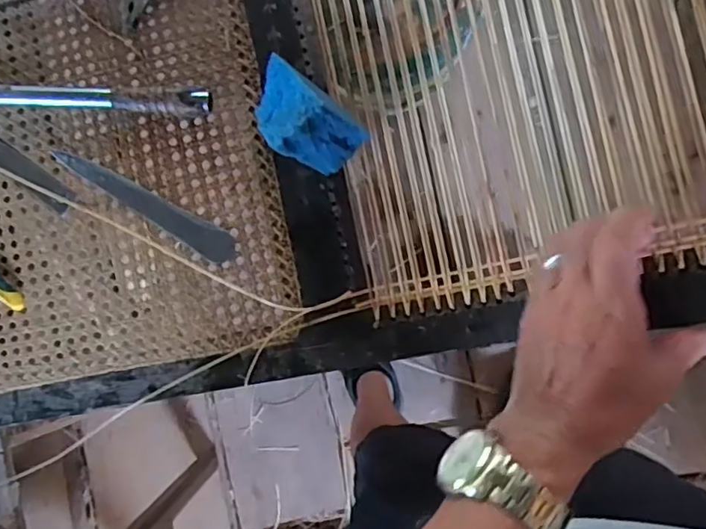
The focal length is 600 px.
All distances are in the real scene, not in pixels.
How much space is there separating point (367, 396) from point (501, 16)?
0.773 meters

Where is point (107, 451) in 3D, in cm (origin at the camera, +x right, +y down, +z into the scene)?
(-56.9, 43.4, 135.0)

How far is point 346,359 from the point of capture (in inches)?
20.28

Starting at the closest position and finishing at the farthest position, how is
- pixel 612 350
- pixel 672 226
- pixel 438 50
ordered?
pixel 612 350
pixel 672 226
pixel 438 50

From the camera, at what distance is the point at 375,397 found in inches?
42.99

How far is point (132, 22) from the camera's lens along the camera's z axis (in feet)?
1.708

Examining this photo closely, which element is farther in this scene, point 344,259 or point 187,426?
point 187,426

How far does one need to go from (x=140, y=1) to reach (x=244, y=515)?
3.696 feet

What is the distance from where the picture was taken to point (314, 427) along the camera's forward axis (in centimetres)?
127.3

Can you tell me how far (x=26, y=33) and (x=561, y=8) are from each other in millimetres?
459

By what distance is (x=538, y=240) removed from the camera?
45.1 centimetres

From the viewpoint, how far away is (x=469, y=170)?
1.581ft

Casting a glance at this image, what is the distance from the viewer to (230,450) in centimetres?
130.0

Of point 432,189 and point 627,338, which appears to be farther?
point 432,189

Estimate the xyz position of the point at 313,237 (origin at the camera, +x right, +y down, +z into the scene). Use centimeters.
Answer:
(-3.4, -2.3, 51.5)

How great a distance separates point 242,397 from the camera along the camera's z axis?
4.250 feet

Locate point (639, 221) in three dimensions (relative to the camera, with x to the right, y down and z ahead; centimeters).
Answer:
(15.9, -2.4, 34.7)

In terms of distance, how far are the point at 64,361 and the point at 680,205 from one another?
490mm

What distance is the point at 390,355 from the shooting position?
1.666ft

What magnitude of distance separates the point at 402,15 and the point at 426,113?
0.279 ft

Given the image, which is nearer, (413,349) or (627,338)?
(627,338)

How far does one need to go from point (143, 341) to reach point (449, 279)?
266 mm

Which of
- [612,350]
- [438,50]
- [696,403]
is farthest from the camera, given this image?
[696,403]
